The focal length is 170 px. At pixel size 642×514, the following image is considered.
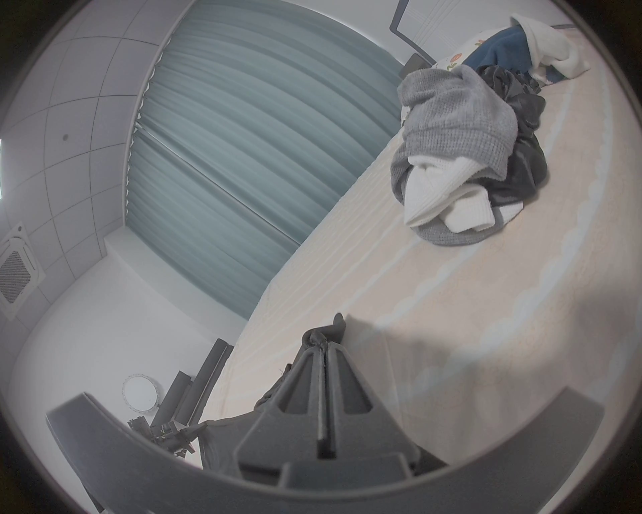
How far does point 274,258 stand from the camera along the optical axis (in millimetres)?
1758

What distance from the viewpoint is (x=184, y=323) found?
73.23 inches

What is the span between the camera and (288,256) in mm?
1709

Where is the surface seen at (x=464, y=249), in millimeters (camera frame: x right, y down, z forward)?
(140, -7, 138)

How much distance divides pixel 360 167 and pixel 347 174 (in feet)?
0.381

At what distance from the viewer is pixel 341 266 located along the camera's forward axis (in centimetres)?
37.2

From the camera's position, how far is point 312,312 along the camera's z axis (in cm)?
35.6

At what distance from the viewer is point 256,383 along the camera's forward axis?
0.349m

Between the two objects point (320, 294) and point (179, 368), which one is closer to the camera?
point (320, 294)

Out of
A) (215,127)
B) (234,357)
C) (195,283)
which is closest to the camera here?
(234,357)

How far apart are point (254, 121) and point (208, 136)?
476 mm

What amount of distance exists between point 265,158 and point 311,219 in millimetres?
636

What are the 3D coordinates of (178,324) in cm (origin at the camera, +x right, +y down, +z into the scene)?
(-187.7, 88.7, 179.9)

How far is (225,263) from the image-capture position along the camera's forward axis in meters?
1.903

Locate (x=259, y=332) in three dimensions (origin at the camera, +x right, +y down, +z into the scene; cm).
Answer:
(-25.5, 31.3, 66.2)

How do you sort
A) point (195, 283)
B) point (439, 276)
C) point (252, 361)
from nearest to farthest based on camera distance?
point (439, 276) → point (252, 361) → point (195, 283)

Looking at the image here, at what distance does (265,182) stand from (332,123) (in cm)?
70.9

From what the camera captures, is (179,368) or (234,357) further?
(179,368)

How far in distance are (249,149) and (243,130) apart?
166 millimetres

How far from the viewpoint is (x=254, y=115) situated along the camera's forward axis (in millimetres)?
1064

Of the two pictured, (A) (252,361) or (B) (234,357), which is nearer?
(A) (252,361)

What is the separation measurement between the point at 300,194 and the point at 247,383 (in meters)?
1.311

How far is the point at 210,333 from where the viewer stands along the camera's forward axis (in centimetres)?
201.0
